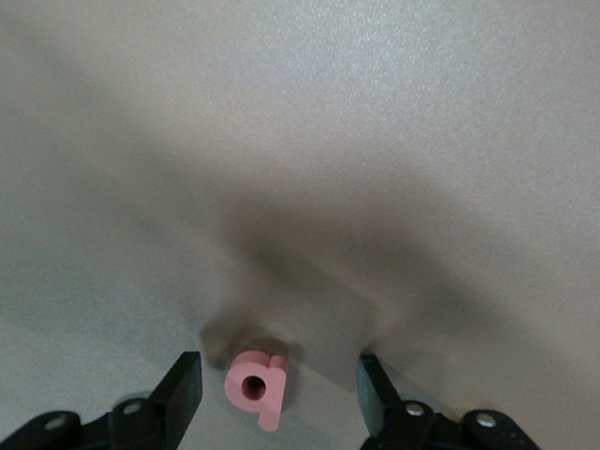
What lateral and vertical jog brings the TCP onto the line toward the pink letter?
Left 0.4 inches, then down 0.0 inches.
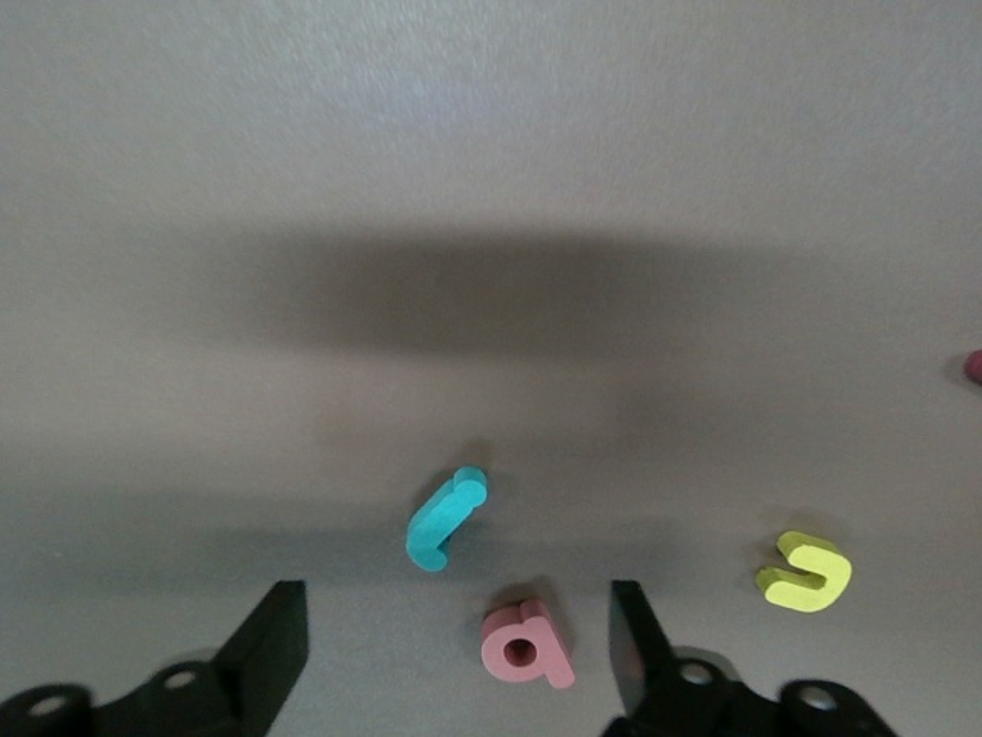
What lateral and vertical jog brings the TCP onto the line toward the pink letter?
A: right 0.8 inches, then up 1.1 inches
B: right 0.8 inches, then down 1.1 inches
B
